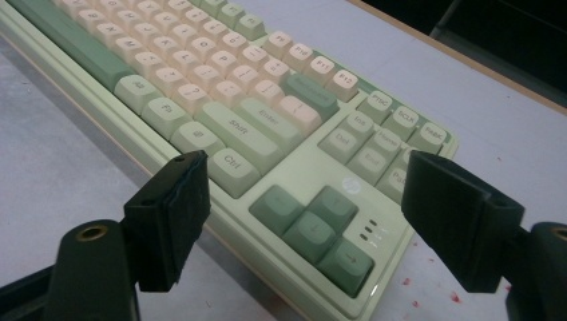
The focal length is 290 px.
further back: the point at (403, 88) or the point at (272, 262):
the point at (403, 88)
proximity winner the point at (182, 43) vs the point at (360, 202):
the point at (360, 202)
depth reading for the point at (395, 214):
145 mm
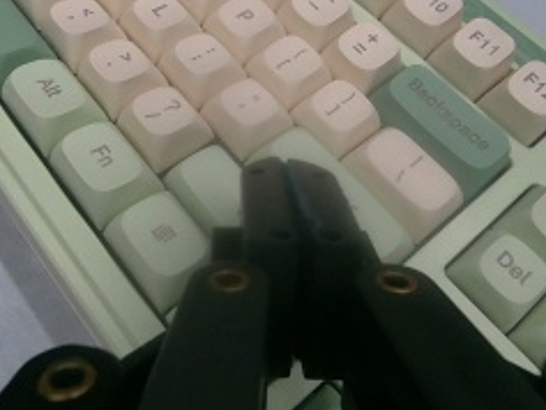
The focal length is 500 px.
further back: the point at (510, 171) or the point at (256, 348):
the point at (510, 171)
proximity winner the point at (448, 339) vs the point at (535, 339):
the point at (448, 339)
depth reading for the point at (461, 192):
125 mm
